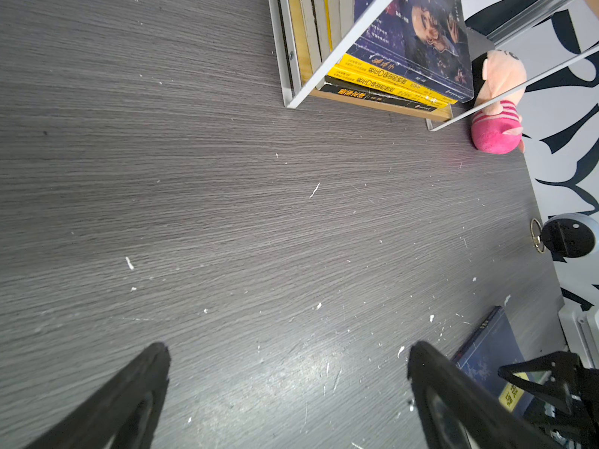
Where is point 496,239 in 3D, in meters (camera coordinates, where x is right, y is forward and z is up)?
(0.380, 0.507, -0.026)

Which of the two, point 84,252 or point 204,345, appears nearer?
point 84,252

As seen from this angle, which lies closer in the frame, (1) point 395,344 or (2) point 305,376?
(2) point 305,376

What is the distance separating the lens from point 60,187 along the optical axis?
165 mm

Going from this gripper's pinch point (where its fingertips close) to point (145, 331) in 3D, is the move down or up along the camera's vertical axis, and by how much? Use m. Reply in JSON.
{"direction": "down", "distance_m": 0.025}

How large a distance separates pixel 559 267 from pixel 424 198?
0.583 metres

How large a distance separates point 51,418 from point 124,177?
0.150 metres

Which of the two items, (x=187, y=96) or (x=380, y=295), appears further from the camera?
(x=380, y=295)

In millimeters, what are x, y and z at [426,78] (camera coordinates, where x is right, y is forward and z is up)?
(141, 280, 152)

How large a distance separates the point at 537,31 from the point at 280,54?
0.783 metres

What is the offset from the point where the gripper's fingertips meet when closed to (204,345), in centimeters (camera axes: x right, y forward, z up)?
(-7.0, 10.3, -4.2)

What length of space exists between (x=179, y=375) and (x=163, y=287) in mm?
62

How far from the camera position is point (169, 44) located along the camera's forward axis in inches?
8.58

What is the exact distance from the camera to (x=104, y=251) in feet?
0.569

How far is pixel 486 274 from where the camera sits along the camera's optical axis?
463mm

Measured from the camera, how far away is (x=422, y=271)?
0.364m

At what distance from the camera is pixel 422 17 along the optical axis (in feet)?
0.924

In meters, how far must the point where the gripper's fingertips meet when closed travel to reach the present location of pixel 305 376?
0.174

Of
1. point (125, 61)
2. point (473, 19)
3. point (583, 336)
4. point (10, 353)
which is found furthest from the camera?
point (473, 19)

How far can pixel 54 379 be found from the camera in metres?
0.153

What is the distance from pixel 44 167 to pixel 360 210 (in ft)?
0.971

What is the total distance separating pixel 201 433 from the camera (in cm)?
19.1

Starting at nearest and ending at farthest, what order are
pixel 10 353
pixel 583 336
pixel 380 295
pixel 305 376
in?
pixel 10 353, pixel 305 376, pixel 380 295, pixel 583 336

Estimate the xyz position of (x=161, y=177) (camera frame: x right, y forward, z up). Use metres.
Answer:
(-0.113, 0.198, 0.036)

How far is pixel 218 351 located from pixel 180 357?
28 mm

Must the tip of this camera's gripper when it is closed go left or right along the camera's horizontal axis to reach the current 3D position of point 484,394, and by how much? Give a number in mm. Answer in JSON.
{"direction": "right", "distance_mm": 55}

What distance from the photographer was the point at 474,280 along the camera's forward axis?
1.437 ft
